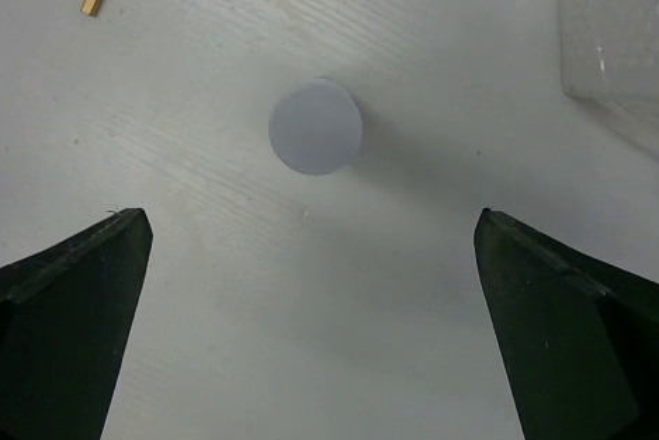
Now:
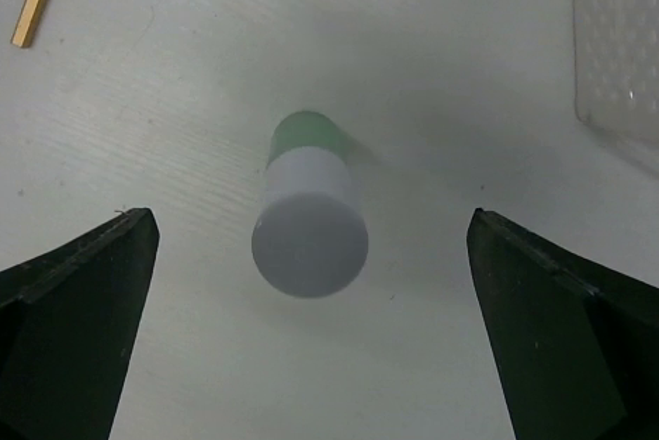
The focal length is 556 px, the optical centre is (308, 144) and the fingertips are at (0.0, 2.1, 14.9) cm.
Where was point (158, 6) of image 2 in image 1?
out of view
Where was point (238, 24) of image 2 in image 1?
[268, 1]
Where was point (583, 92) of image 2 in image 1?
[567, 67]
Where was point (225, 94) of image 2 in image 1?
[255, 60]
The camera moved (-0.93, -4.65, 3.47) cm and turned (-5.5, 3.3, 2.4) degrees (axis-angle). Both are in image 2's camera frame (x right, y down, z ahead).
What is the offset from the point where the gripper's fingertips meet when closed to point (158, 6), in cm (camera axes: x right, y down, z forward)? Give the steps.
Match in image 1: out of view, so can't triangulate
Depth ≈ 23.6 cm
Right of the camera = (x - centre x) · depth / focal length = (158 - 308) · 23.6 / 556 = -6.4 cm
Down from the camera = (y - centre y) · depth / focal length = (6 - 144) · 23.6 / 556 = -5.9 cm
Offset = (right, down, depth) - fingertips = (-6.4, -5.9, 23.6) - (0.0, 2.1, 14.9) = (-6.4, -8.0, 8.7) cm
Between the fingers? no
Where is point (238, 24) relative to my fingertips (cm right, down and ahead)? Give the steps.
Match in image 1: (268, 1)
Lens distortion: small
With the camera's turn undone = (268, 1) rotated by (5.5, -3.3, -2.4) degrees = (227, -56)
Parallax in y = -56 - 24 = -80 px
Pixels from centre = -56 - 144 = -200 px
Depth = (focal length · move down - pixels from centre · move ahead) / parallax = (556 · (-4.65) - (-200) · 3.47) / (-80) = (-2585.4 - (-694)) / (-80) = -1891.4 / (-80) = 23.6 cm
Right of the camera = (x - centre x) · depth / focal length = (238 - 308) · 23.6 / 556 = -3.0 cm
Down from the camera = (y - centre y) · depth / focal length = (24 - 144) · 23.6 / 556 = -5.1 cm
Offset = (right, down, depth) - fingertips = (-3.0, -5.1, 23.6) - (0.0, 2.1, 14.9) = (-3.0, -7.2, 8.7) cm
Between the fingers? no
